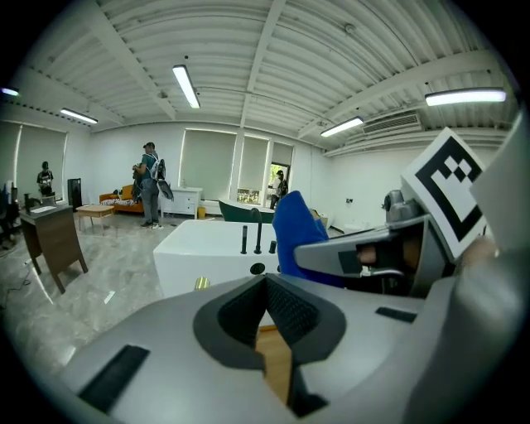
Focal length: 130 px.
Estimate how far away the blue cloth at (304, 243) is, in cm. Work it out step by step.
True size ≈ 6.1 cm
Endpoints: (277, 252), (327, 236)
Apparent size = √((327 − 277)² + (252 − 236)²) = 52 px
Depth = focal length × true size ÷ apparent size = 130 × 6.1 ÷ 52 = 15.2 cm
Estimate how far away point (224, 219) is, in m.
2.523
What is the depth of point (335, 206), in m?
3.986
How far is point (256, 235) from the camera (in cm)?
113.4
